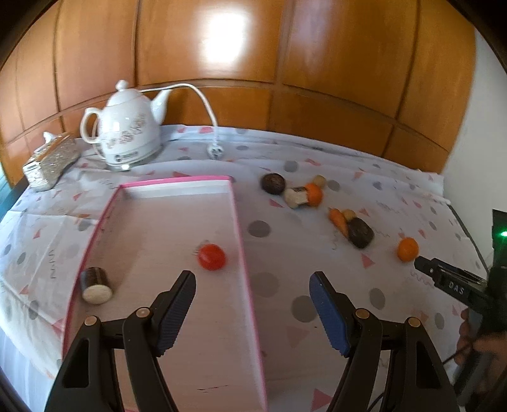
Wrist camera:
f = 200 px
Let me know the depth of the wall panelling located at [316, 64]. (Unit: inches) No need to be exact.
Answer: ~14 in.
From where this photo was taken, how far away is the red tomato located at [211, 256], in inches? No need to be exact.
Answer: ~8 in.
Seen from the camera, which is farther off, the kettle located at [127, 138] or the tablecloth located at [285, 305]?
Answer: The kettle.
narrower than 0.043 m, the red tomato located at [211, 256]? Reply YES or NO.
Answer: YES.
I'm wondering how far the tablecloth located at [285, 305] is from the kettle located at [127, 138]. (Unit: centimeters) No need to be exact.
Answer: ~40 cm.
